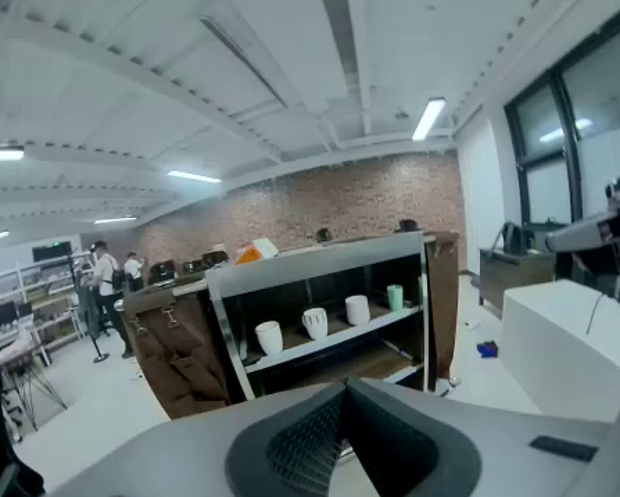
Operator: How far back from the lens is point <183, 174>? Answer in a sentence.
Robot: Seen from the camera, point <183, 174> lies at a depth of 3.17 meters.
Operator: Which is farther from the spot the photo was taken from, point <240, 121> or point <358, 283>? Answer in a sentence.
Robot: Between point <240, 121> and point <358, 283>, the object deeper in the scene is point <240, 121>.
Operator: Could you work out the distance between point <282, 296> and point <391, 103>? Tell me briefly.
Robot: Straight-line distance, point <282, 296> to point <391, 103>: 3.12 meters.
Operator: Checking: how far is point <285, 181> from my camera right now? Answer in a sentence.
Robot: The range from the camera to point <285, 181> is 4.35 meters.
Operator: Point <282, 296> vs point <391, 103>, which is nearer the lens? Answer in a sentence.
Robot: Of point <282, 296> and point <391, 103>, the shallower in depth is point <282, 296>.
Operator: What's the straight distance from point <240, 121> over to point <183, 174>? Answer in a sentence.
Robot: As the crow flies, point <240, 121> to point <183, 174> is 1.22 meters.
Operator: At what distance from the camera does point <330, 165> appear? Answer in a sentence.
Robot: The distance from the camera to point <330, 165> is 4.10 meters.
Operator: Please estimate how far point <285, 181> lies from point <358, 283>. Answer in a sentence.
Robot: distance from point <285, 181> to point <358, 283> is roughly 3.65 meters
